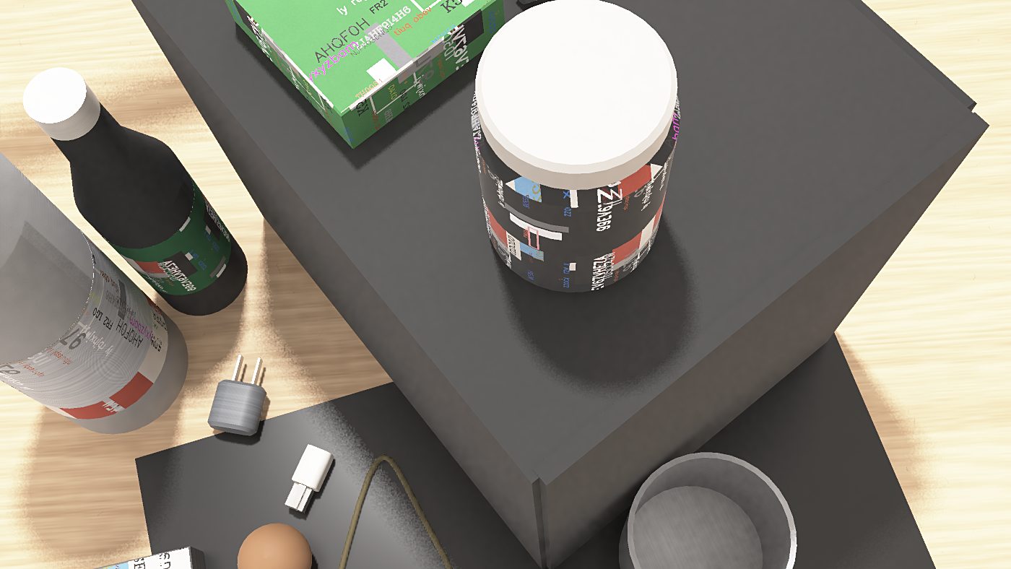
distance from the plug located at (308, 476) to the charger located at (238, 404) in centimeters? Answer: approx. 6.4 centimeters
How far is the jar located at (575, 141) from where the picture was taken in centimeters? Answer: approx. 32.4 centimeters
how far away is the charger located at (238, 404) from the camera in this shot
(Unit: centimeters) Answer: approx. 67.6 centimeters
